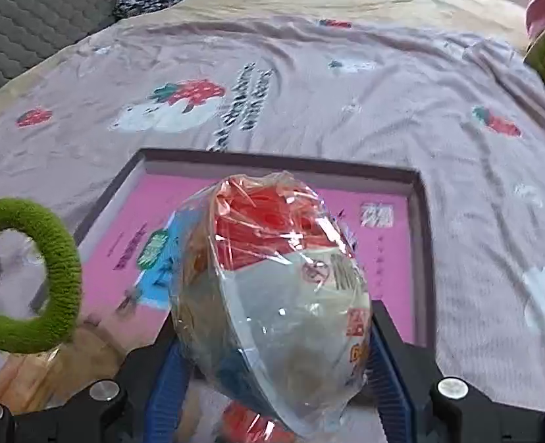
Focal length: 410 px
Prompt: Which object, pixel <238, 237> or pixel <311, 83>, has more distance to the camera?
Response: Pixel <311, 83>.

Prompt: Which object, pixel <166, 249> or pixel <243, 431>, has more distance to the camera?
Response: Pixel <166, 249>.

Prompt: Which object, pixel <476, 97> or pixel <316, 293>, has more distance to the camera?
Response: Pixel <476, 97>.

